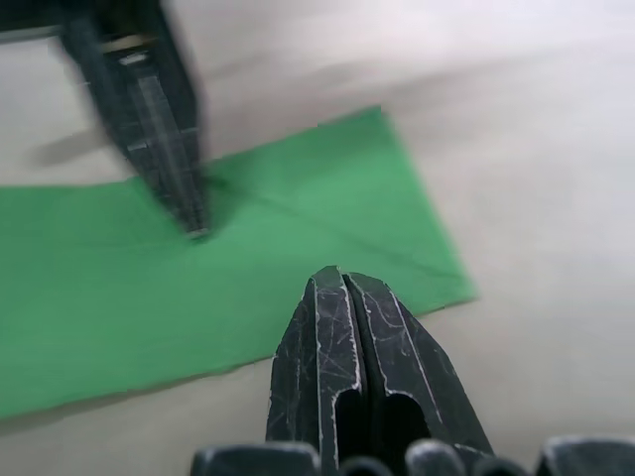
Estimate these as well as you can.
the spot at <445, 387> distance from viewpoint: 2.4 inches
estimated depth of the spot at <537, 264>: 4.7 inches
the spot at <412, 192> distance from viewpoint: 5.3 inches
the spot at <533, 282> distance from the spot at <433, 355>: 2.6 inches
straight-line distance the spot at <445, 387> to the spot at <590, 431>: 2.4 inches
far object the spot at <433, 355> vs the spot at <590, 431>: the spot at <590, 431>
the spot at <209, 193> vs the spot at <533, 282> closest: the spot at <533, 282>
